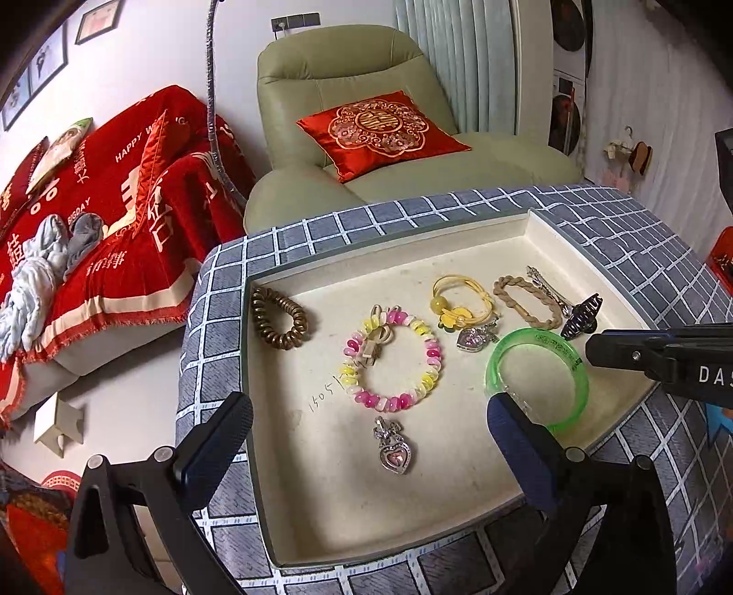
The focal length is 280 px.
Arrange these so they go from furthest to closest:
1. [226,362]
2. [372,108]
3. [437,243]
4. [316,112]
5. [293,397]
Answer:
[316,112] → [372,108] → [437,243] → [226,362] → [293,397]

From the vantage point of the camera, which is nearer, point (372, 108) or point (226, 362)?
point (226, 362)

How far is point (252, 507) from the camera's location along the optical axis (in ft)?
0.427

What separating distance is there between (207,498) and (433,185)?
25.74 inches

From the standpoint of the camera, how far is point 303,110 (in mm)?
802

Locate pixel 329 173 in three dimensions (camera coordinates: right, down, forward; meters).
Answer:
(-0.121, -0.413, 0.761)

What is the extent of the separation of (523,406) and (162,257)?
2.505 ft

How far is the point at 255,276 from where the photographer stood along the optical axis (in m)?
0.220

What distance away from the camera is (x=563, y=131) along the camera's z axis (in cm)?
105.4

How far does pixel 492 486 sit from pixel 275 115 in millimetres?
1142

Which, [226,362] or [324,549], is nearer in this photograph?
[324,549]

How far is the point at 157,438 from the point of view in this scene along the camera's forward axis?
2.288 feet

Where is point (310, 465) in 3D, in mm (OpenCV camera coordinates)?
(-35, 88, 145)

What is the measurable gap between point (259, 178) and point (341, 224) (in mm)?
1271

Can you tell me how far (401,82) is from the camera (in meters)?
0.849

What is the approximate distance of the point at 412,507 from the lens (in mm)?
124

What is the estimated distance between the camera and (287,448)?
5.96 inches

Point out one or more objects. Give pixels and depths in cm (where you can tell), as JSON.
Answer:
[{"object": "silver heart pendant", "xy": [394, 451], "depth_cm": 14.3}, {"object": "brown coil hair tie", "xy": [280, 316]}, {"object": "cream tray", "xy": [456, 522]}, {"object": "green bangle", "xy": [538, 380]}, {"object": "yellow cord bracelet", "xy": [461, 302]}, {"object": "armchair", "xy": [367, 151], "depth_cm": 67.9}]
